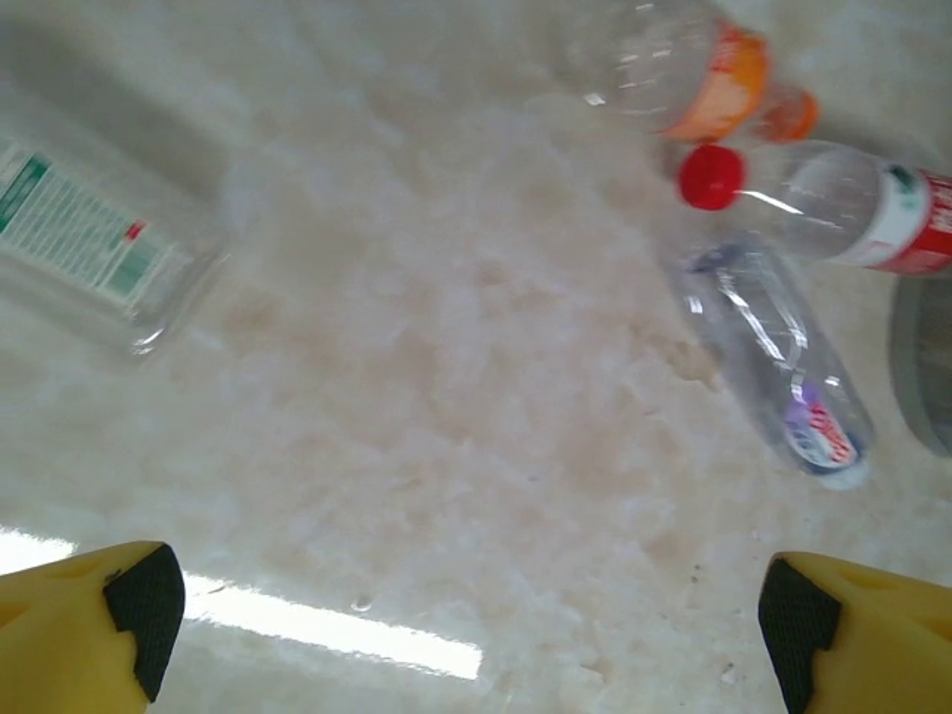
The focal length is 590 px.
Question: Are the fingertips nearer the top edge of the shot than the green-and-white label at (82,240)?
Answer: nope

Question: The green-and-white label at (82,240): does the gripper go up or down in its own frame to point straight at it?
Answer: up

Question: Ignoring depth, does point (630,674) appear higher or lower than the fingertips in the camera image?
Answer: lower

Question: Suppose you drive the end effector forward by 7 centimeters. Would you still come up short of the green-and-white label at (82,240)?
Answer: yep

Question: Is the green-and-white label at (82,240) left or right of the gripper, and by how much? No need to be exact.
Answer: left by 0.12 meters

